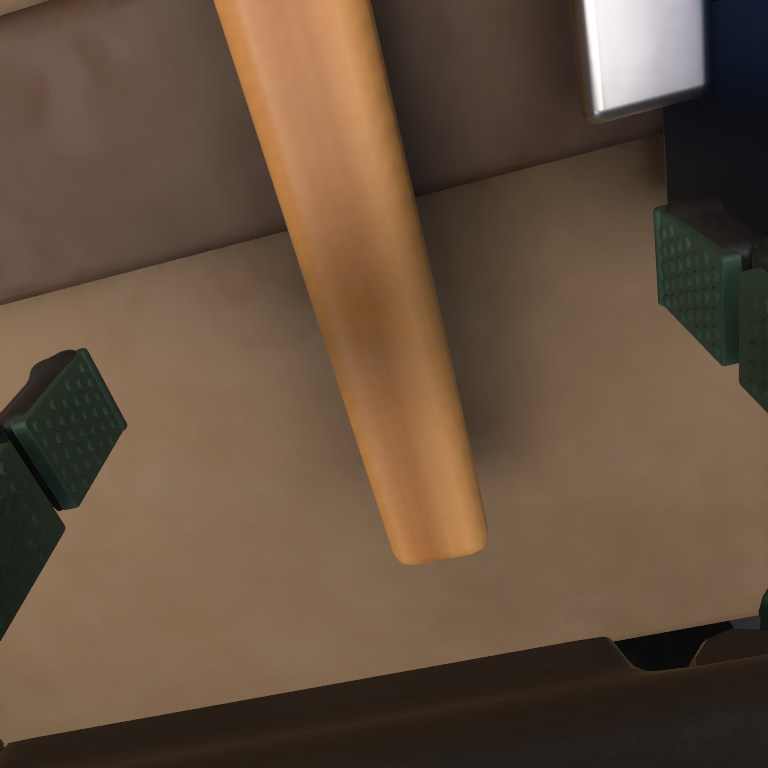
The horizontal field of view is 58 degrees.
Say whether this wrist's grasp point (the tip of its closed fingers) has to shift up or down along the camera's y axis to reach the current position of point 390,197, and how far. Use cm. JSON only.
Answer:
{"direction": "up", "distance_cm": 3.4}

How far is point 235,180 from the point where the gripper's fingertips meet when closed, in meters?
0.077

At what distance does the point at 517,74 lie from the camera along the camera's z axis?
0.198m

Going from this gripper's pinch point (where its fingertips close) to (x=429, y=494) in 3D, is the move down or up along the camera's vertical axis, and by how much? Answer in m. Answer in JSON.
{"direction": "down", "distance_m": 0.051}

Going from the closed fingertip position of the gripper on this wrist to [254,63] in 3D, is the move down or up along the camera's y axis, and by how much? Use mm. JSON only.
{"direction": "up", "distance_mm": 61}

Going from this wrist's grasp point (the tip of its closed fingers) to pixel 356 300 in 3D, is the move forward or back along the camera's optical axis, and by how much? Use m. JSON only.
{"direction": "forward", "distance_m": 0.024}

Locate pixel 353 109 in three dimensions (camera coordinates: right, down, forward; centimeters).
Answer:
(-0.7, -6.7, 16.9)

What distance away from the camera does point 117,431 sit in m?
0.177

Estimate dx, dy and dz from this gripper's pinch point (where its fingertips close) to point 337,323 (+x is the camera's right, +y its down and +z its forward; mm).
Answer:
(-10, -3, 28)

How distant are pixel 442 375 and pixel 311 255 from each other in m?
0.054

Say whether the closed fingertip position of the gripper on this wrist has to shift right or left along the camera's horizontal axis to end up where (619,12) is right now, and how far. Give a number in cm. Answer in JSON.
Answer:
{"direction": "right", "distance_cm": 5.5}

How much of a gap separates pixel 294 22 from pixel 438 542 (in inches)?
6.50

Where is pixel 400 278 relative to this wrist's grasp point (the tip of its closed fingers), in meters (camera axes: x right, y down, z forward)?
(0.008, -0.014, 0.021)

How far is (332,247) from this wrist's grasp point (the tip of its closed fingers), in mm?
29

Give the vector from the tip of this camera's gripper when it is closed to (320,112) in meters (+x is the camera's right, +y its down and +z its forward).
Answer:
(-0.012, -0.052, -0.001)

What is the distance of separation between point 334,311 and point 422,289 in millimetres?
26

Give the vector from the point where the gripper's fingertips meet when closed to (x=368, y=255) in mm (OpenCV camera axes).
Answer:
(-1, -20, 18)

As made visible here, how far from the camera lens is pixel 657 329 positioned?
0.865ft

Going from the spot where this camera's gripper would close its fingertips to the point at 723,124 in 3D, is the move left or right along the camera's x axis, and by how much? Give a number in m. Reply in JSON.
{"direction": "right", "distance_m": 0.082}

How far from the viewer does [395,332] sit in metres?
0.199
